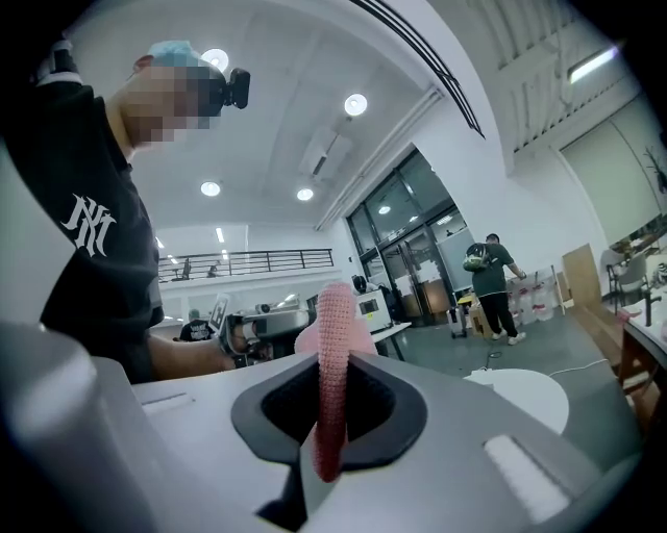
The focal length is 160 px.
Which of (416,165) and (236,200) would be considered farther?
(236,200)

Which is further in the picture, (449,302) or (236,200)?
(236,200)

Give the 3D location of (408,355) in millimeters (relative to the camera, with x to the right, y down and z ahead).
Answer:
(1404, 1611, 2499)

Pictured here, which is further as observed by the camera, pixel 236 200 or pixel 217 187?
pixel 236 200

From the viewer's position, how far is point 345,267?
601.4 centimetres

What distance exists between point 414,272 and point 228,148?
642.6 centimetres

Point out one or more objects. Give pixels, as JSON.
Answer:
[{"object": "folded pink strip", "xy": [334, 355]}]

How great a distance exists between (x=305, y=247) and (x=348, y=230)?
6.008ft

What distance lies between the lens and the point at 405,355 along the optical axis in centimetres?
254.5

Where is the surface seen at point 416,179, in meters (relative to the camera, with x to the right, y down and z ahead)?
(2.408, -2.531, 3.791)

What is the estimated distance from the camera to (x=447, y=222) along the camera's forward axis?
10.759 feet

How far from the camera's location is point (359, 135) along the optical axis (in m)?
4.013

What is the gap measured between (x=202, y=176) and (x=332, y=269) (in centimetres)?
561.0

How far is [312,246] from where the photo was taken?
6.390m

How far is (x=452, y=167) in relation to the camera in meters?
2.607

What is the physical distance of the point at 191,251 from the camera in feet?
14.969

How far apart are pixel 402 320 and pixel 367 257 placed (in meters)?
2.425

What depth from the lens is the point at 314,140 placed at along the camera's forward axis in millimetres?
3540
